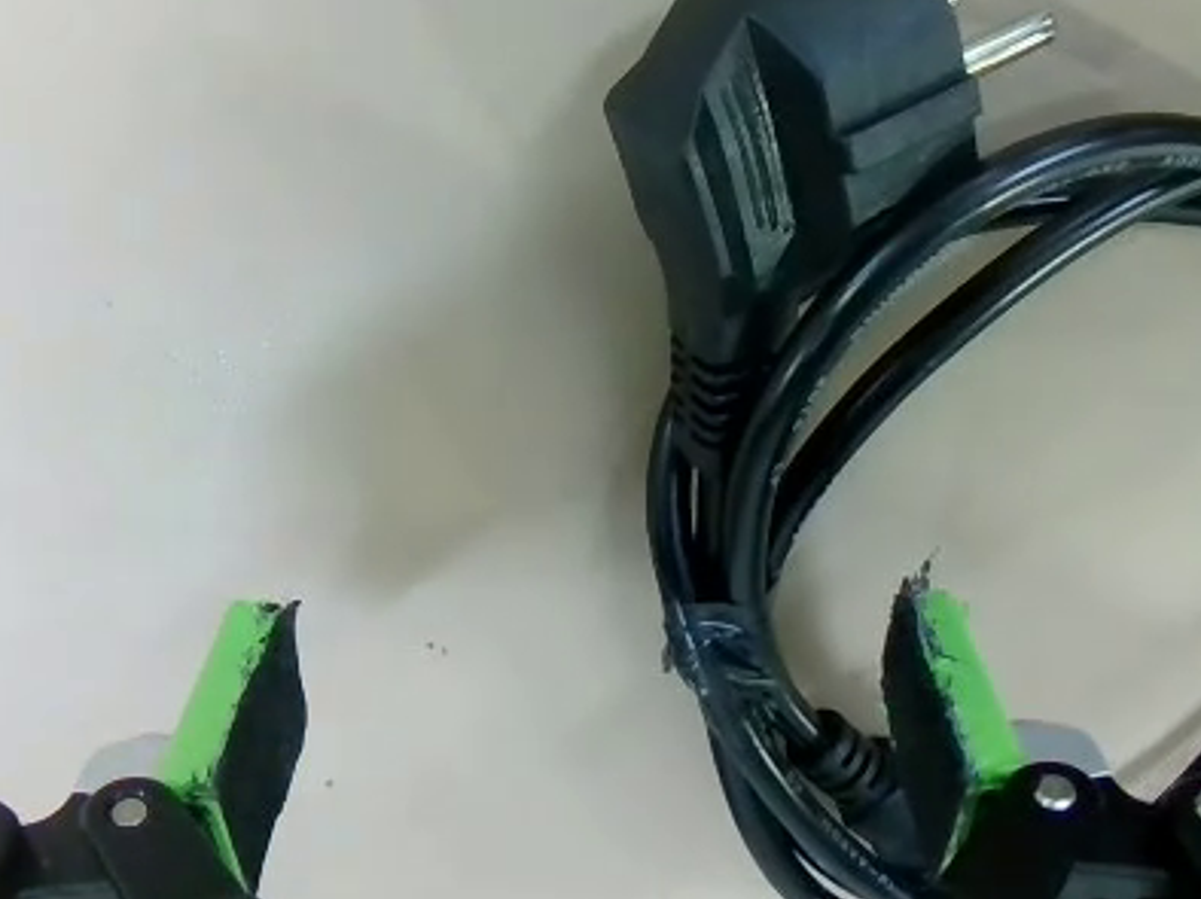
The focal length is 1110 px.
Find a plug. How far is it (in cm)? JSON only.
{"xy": [803, 92], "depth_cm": 11.4}
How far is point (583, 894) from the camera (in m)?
0.194
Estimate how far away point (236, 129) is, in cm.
15.0
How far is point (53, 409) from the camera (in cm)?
16.3
